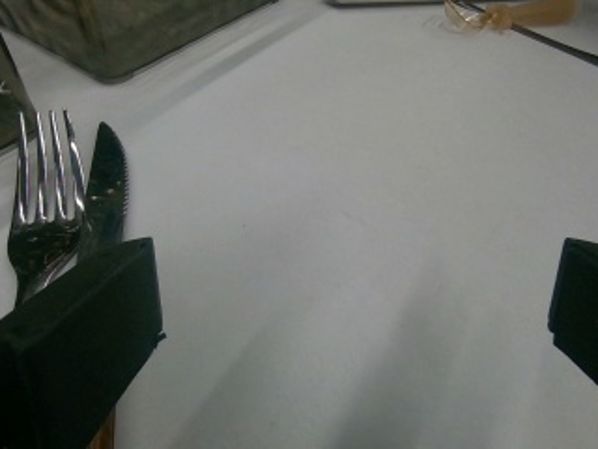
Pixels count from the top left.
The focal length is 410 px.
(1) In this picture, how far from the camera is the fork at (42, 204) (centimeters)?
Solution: 15.4 centimeters
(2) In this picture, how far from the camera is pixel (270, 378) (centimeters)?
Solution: 12.6 centimeters
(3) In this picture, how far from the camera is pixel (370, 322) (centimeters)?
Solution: 14.1 centimeters
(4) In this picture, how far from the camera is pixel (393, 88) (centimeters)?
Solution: 23.0 centimeters
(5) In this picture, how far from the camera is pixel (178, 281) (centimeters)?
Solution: 14.3 centimeters
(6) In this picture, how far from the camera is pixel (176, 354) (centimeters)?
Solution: 12.8 centimeters
